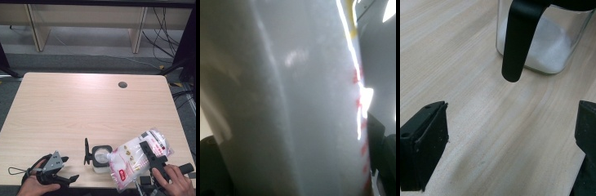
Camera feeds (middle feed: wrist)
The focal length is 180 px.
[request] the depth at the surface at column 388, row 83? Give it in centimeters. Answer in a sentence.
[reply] From where the picture was taken, the surface at column 388, row 83 is about 238.0 cm away.
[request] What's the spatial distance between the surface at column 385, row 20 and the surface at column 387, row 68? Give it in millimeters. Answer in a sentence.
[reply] Measured in 3D, the distance from the surface at column 385, row 20 to the surface at column 387, row 68 is 647 mm.
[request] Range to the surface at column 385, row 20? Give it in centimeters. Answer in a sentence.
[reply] The surface at column 385, row 20 has a depth from the camera of 247.5 cm.
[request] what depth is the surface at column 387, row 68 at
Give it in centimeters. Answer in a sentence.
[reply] In this image, the depth of the surface at column 387, row 68 is roughly 240.8 cm.
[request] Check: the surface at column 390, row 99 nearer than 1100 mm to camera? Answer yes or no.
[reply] no
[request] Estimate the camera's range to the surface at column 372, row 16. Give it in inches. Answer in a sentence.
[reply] From the viewpoint of this photo, the surface at column 372, row 16 is 107.4 in away.
